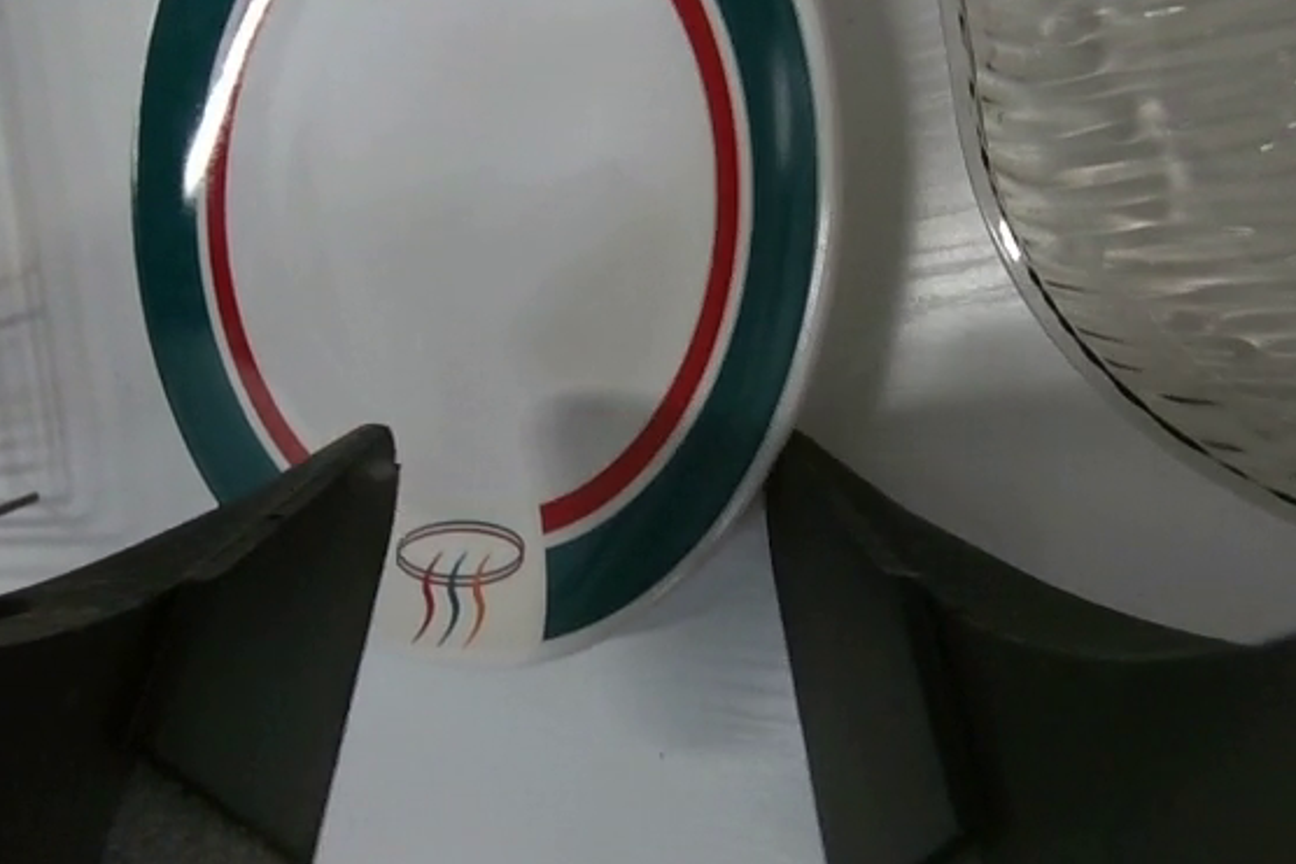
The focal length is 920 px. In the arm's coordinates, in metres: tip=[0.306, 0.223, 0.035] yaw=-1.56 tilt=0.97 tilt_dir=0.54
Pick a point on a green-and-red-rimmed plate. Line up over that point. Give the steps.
Green-and-red-rimmed plate: at (486, 138)
Where the gripper would land: (631, 438)
Error right in the picture ≈ -0.037 m
Error up in the picture ≈ 0.055 m
Picture right, in the arm's axes = (cos(yaw), sin(yaw)) = (cos(-1.56), sin(-1.56)) = (0.011, -1.000)
Picture up, in the arm's axes = (-sin(yaw), cos(yaw)) = (1.000, 0.011)
Move = error right × picture right + error up × picture up = -0.037 × (0.011, -1.000) + 0.055 × (1.000, 0.011) = (0.055, 0.038) m
Target = tip + move = (0.306, 0.223) + (0.055, 0.038) = (0.361, 0.261) m
Distance to move = √(0.055² + 0.038²) = 0.067 m
Lined up before the move (within 0.02 m)? 0.067 ≥ 0.02, so no
